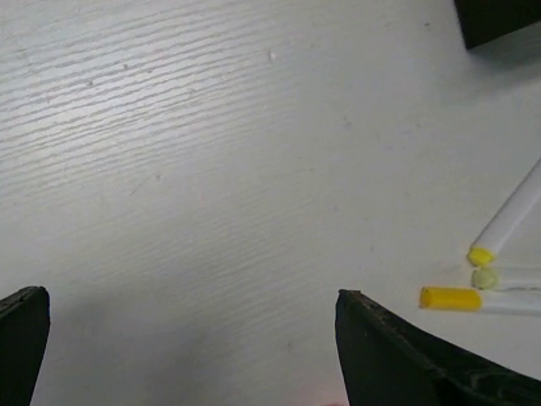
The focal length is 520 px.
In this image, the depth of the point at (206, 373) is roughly 26.1 centimeters.
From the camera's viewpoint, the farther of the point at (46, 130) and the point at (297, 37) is the point at (297, 37).
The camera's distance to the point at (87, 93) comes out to 24.2 centimeters.
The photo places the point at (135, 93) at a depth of 24.9 centimeters.
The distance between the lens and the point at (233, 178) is 26.4 centimeters.
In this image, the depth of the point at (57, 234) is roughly 23.8 centimeters.
